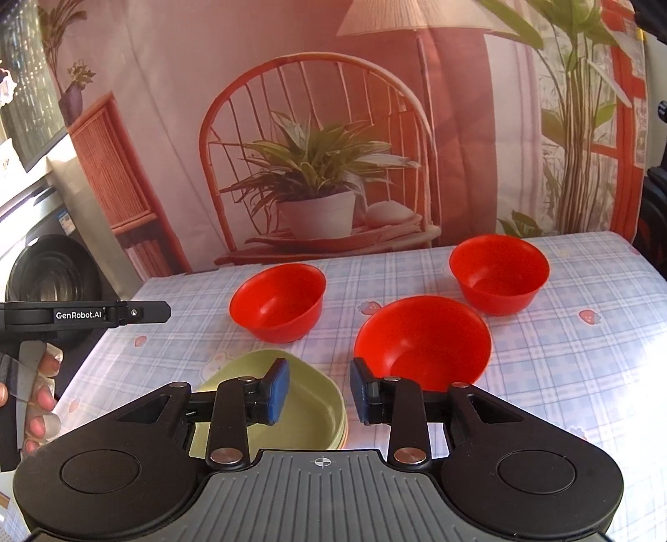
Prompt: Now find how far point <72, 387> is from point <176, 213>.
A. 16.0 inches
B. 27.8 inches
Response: A. 16.0 inches

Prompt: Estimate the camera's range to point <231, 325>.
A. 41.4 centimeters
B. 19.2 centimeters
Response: A. 41.4 centimeters

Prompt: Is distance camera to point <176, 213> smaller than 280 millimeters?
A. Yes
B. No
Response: B. No

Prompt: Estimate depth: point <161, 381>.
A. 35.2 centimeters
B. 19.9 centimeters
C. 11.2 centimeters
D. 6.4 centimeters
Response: A. 35.2 centimeters

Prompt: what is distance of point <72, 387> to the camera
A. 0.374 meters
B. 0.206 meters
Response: A. 0.374 meters

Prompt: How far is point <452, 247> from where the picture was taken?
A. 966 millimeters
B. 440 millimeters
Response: B. 440 millimeters

